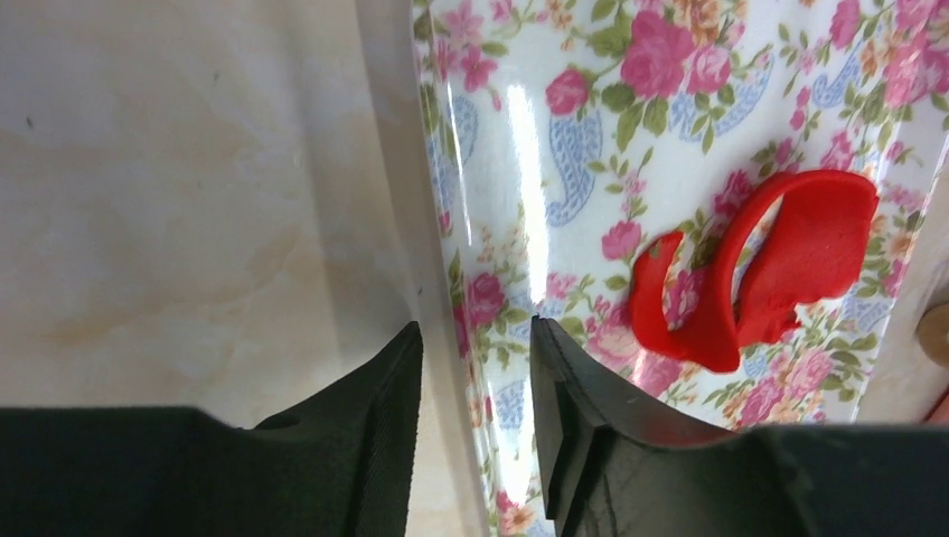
sideways alignment to the floral tray at (618, 111) (inches): 1.6 to the right
the floral tray at (618, 111) axial distance ahead of gripper (inches): 1.9
